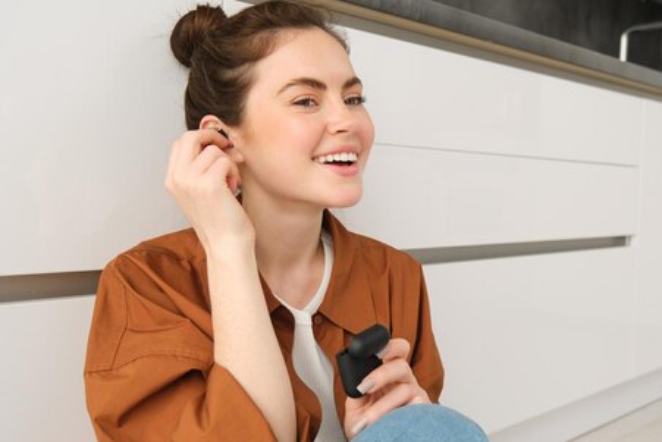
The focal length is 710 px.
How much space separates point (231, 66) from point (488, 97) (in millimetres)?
680

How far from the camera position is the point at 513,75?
1.45 metres

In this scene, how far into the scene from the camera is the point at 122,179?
2.99ft

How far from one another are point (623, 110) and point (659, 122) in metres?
0.22

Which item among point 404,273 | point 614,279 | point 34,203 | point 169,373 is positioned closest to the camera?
point 169,373

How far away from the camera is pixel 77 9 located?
0.85 m

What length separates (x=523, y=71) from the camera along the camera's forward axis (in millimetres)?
1475

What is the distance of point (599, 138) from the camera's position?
1.70 metres

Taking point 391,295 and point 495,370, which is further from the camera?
point 495,370

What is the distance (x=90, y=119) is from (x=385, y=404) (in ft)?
1.60

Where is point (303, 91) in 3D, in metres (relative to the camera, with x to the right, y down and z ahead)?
(-0.03, -0.15, 0.84)

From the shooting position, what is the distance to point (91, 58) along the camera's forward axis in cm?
87

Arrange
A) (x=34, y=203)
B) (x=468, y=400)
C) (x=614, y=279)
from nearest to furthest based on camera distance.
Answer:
(x=34, y=203), (x=468, y=400), (x=614, y=279)

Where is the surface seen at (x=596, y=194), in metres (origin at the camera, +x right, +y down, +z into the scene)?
(0.66, -0.07, 1.72)

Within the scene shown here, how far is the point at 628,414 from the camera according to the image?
2013mm

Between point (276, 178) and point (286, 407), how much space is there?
279 millimetres

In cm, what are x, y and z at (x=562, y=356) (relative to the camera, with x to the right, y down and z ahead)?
(55, 32, 164)

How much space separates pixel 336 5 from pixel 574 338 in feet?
3.32

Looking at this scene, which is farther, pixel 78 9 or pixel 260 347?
pixel 78 9

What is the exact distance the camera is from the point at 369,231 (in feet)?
4.01

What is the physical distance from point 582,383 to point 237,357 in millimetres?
1262

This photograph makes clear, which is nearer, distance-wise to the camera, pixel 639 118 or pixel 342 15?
pixel 342 15

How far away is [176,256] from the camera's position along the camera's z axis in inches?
32.3
